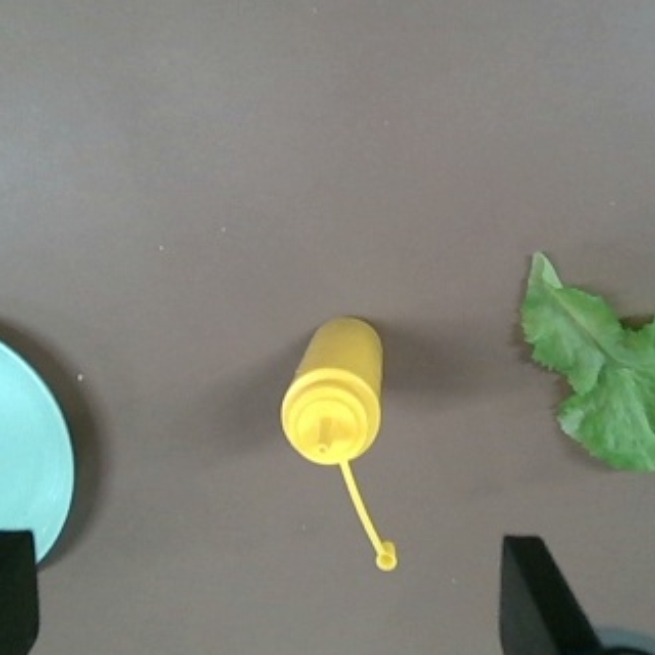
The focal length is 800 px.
Operator: I need to center on the yellow squeeze bottle near (334, 396). Shift left or right?
Robot: Right, no doubt.
Operator: How far should I advance the hand so its fingertips are level with the yellow squeeze bottle near (334, 396)?
Robot: Estimated 20.3 cm.
